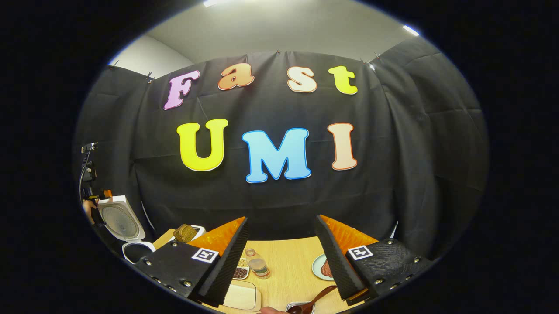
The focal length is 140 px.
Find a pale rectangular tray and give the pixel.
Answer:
(240,296)

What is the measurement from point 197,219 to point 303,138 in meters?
0.838

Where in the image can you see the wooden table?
[292,266]

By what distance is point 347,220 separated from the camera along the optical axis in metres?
0.703

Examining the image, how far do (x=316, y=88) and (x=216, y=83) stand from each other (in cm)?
62.1

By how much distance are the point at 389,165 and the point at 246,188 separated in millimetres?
857

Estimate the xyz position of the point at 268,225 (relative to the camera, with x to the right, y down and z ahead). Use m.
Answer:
(-0.066, 0.419, 0.709)

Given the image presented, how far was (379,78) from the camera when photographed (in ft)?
2.142

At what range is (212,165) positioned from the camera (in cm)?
68.9

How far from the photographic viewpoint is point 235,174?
2.312ft

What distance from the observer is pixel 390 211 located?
0.627m

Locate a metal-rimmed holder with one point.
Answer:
[299, 306]

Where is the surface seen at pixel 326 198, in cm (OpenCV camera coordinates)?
(24.9, 23.8, 71.1)

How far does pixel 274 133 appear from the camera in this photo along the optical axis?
71.4 cm

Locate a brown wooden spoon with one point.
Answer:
(318, 295)

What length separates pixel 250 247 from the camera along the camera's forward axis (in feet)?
1.790

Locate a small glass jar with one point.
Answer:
(258, 266)

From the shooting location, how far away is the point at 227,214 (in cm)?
69.9

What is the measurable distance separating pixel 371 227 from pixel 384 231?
0.127 meters
